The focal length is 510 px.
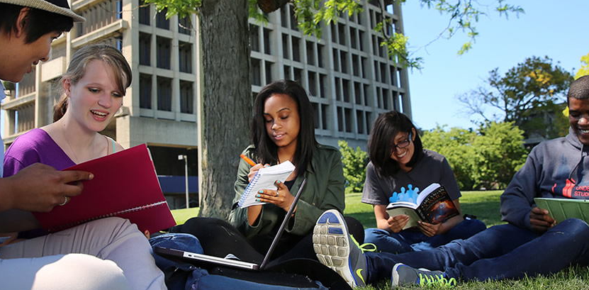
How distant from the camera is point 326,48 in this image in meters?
37.5

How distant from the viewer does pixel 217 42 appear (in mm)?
5524

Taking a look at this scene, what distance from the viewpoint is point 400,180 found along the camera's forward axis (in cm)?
399

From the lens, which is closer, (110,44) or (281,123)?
(110,44)

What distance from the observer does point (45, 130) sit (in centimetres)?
257

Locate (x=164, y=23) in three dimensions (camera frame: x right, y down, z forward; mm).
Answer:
(-7225, -6779, 28161)

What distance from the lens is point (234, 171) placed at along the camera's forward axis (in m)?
5.35

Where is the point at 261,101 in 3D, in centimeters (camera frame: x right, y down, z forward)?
(-23, -30, 346)

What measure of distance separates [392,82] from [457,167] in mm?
23410

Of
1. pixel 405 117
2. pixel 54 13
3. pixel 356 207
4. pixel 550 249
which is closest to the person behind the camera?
pixel 54 13

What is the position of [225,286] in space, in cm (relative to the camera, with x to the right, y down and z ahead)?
(-27, 55, 199)

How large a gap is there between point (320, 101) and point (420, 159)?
1294 inches

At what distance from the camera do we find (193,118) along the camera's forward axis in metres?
29.2

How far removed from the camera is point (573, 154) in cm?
338

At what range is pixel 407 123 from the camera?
393cm

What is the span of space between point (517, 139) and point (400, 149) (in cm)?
1872

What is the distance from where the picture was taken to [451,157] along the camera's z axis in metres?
21.7

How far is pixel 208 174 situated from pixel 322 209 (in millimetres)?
2435

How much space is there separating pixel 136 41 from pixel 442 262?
2604 centimetres

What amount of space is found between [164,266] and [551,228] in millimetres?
2096

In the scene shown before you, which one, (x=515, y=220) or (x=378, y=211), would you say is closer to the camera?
(x=515, y=220)

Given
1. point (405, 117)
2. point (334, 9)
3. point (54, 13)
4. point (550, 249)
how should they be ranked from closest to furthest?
point (54, 13)
point (550, 249)
point (405, 117)
point (334, 9)

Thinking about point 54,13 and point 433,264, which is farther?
point 433,264
